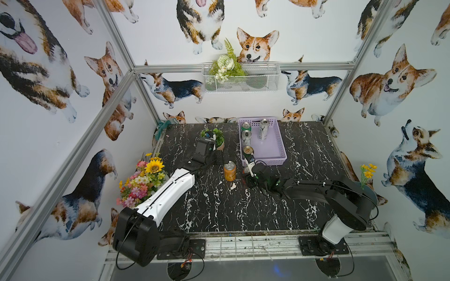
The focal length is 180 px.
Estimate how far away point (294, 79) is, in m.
1.04
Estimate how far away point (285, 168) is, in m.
1.01
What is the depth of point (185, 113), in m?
1.22
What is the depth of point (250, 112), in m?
1.23
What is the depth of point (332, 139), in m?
1.21
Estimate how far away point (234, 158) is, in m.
1.06
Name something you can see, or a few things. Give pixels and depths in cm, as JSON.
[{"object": "green soda can", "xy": [245, 125], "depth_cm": 107.4}]
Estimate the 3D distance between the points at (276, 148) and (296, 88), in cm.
38.8
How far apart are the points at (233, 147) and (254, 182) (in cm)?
36.6
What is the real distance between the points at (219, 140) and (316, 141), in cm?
64.0
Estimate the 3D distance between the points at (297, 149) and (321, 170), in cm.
18.4
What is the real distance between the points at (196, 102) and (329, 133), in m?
0.95
